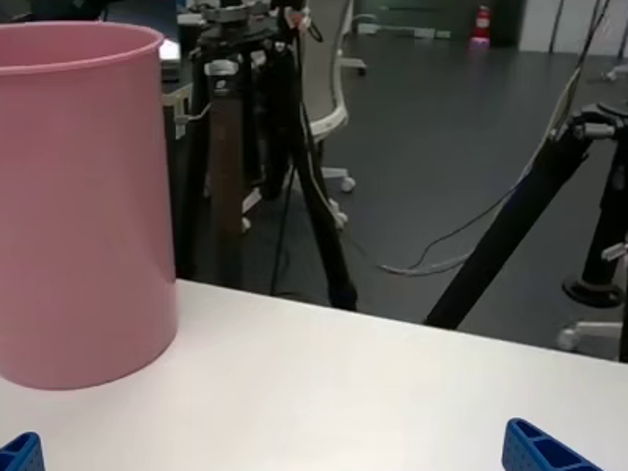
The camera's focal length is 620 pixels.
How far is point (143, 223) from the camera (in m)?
0.403
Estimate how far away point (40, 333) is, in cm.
40.4
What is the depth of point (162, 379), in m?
0.444
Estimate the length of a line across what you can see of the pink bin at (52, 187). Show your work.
True size: about 26.4 cm
Edges: (28, 24), (48, 388)
Apparent size = sqrt((48 - 28)^2 + (388 - 24)^2) = 365 px
